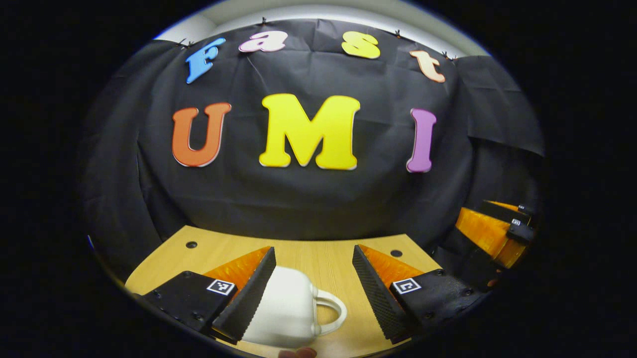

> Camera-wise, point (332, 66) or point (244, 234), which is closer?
Point (332, 66).
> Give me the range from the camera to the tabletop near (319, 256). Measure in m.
0.523m.
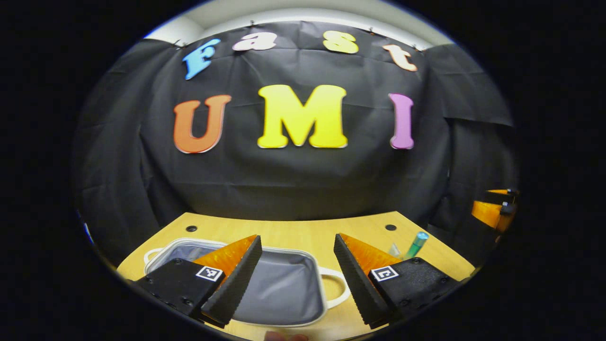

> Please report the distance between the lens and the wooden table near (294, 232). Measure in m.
0.516m.
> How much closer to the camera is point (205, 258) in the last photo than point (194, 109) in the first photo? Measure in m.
0.358m.
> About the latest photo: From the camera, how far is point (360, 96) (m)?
0.514m.
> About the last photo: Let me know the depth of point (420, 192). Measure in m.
0.609m.
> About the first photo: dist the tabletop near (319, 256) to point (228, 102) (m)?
0.732m.
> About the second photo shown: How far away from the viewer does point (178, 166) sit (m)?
0.542m.
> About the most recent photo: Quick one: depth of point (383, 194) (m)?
0.607m.
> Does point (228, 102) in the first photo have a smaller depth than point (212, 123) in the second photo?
Yep.
